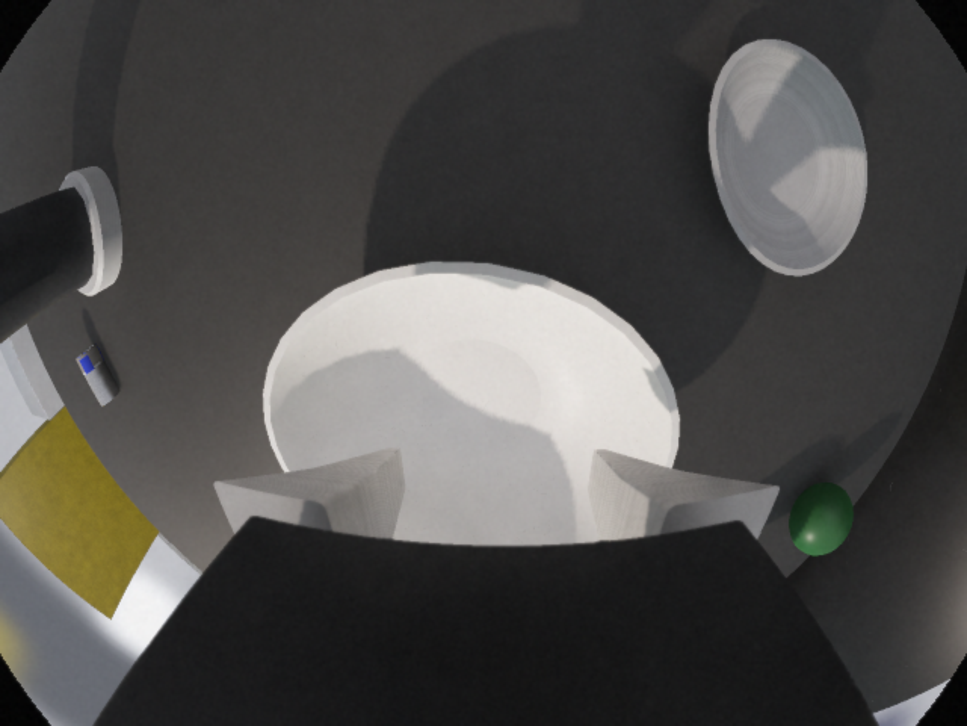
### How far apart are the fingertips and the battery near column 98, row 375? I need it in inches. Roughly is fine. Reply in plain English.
Straight-line range from the fingertips to the battery near column 98, row 375: 13in.

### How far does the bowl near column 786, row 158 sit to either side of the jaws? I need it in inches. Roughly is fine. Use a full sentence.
The left-right offset of the bowl near column 786, row 158 with respect to the end effector is 5in to the right.

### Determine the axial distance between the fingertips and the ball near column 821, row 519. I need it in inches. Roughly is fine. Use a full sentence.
The along-axis distance from the fingertips to the ball near column 821, row 519 works out to 2in.

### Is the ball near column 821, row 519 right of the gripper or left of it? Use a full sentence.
The ball near column 821, row 519 is positioned to the gripper's right.

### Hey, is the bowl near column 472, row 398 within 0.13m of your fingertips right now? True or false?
True

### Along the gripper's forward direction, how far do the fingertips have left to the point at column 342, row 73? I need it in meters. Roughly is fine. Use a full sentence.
Along the tool axis, the point at column 342, row 73 sits beyond the tool tip by 0.03m.

